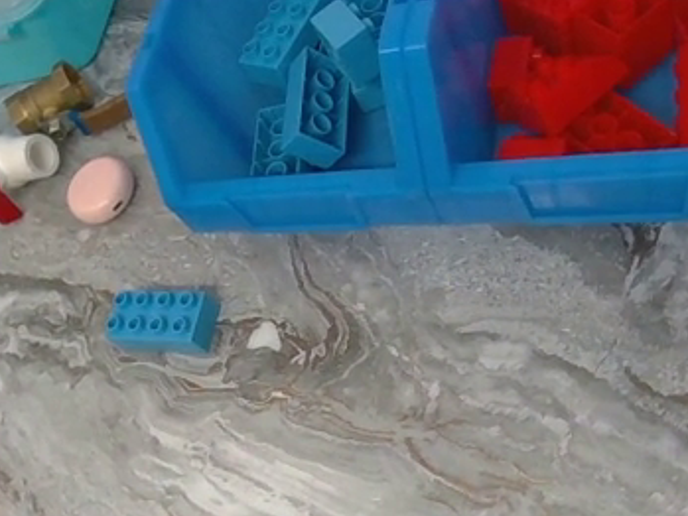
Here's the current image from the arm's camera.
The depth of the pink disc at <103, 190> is 51.6 cm.
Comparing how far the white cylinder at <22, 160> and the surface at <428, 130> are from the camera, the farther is the white cylinder at <22, 160>.
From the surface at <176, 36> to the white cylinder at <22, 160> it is 18.2 cm.
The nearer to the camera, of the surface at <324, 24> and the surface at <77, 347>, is the surface at <324, 24>.
